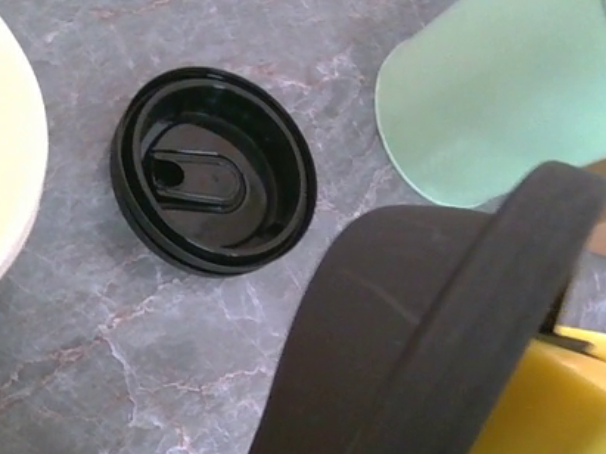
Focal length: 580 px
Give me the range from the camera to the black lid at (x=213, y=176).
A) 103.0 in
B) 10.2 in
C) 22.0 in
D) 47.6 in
B) 10.2 in

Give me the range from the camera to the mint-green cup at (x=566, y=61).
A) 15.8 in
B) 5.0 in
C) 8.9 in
C) 8.9 in

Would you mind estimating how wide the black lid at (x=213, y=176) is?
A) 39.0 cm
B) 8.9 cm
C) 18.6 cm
B) 8.9 cm

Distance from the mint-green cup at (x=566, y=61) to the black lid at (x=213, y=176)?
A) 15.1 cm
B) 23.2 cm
A) 15.1 cm

